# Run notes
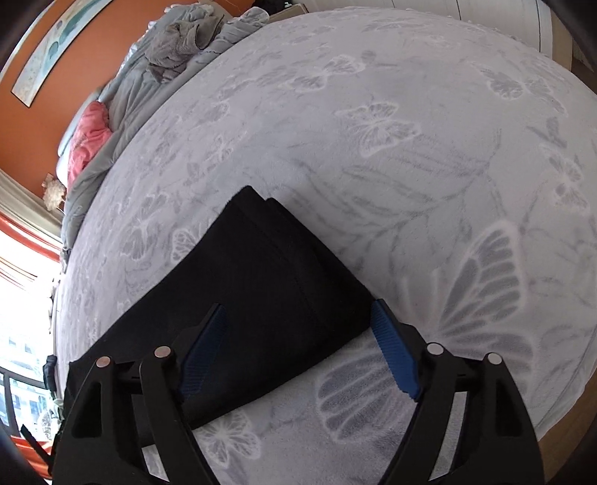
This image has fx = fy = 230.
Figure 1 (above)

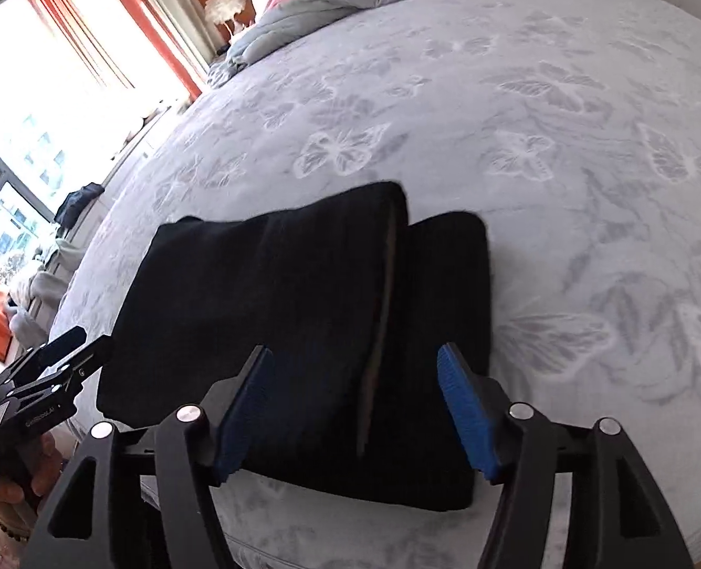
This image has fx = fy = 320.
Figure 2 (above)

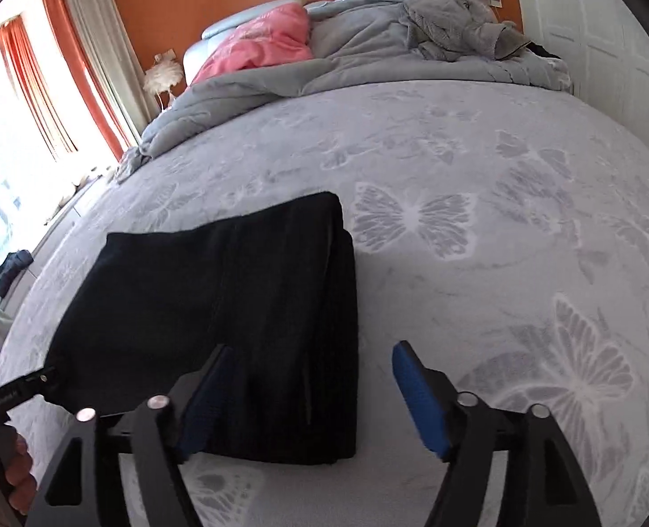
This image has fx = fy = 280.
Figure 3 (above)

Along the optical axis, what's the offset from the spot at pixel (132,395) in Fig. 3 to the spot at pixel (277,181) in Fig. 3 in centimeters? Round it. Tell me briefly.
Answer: Approximately 22 centimeters.
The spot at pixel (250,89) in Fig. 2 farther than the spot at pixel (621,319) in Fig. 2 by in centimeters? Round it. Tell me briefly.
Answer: I'd say 51 centimeters.
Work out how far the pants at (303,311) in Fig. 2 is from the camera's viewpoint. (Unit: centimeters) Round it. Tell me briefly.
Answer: 18 centimeters, roughly.
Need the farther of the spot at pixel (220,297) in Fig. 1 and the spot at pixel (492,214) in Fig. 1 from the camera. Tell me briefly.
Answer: The more distant is the spot at pixel (220,297) in Fig. 1.
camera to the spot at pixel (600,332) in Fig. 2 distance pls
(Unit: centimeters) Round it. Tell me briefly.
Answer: Around 14 centimeters.
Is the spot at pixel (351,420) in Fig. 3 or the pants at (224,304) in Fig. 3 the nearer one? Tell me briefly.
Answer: The spot at pixel (351,420) in Fig. 3 is closest.
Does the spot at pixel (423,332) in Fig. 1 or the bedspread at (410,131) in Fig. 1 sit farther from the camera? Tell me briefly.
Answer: The bedspread at (410,131) in Fig. 1, it's more distant.
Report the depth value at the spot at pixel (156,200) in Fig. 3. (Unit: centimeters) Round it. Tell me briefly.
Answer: It's about 43 centimeters away.
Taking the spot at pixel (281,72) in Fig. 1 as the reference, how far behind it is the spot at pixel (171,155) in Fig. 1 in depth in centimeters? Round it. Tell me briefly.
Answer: The spot at pixel (171,155) in Fig. 1 is 5 centimeters farther back.
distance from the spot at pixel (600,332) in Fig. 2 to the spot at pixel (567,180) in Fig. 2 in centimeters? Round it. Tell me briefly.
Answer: Best guess: 12 centimeters.
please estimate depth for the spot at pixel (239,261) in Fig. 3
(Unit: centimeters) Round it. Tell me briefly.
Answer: Around 17 centimeters.
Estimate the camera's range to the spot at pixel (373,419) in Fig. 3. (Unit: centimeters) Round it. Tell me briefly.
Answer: Around 13 centimeters.
